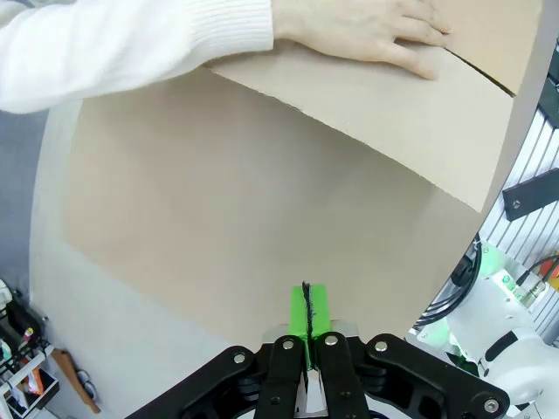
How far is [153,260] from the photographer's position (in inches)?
17.94

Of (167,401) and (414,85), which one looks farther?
(414,85)

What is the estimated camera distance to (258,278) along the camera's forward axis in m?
0.433

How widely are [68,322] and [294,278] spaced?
2.051 meters

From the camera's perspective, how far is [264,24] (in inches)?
7.36

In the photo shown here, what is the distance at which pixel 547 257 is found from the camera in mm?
442

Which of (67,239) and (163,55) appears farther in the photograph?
(67,239)

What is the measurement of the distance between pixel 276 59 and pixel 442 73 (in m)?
0.137

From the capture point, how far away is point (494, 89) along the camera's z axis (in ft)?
0.718

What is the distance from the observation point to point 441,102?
219 millimetres

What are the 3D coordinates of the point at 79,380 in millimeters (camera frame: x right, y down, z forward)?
(-1536, 1294, 1868)

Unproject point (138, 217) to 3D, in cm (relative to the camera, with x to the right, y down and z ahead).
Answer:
(-20.7, 0.6, 43.9)

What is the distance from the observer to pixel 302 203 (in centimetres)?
39.4

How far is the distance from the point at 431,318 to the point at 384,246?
24.7 cm

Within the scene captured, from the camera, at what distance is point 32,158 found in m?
1.469

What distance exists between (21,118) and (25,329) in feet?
4.916

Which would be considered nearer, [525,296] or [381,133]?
[381,133]

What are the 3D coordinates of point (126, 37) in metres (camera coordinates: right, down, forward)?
(-0.100, -0.116, 0.169)

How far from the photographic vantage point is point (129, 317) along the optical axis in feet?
5.154

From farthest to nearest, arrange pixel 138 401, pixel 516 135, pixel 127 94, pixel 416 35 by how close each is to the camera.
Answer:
pixel 138 401
pixel 127 94
pixel 516 135
pixel 416 35

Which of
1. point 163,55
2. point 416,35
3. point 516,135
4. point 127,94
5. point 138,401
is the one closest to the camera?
point 163,55

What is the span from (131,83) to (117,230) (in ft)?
1.040

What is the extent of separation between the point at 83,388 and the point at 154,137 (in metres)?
2.467
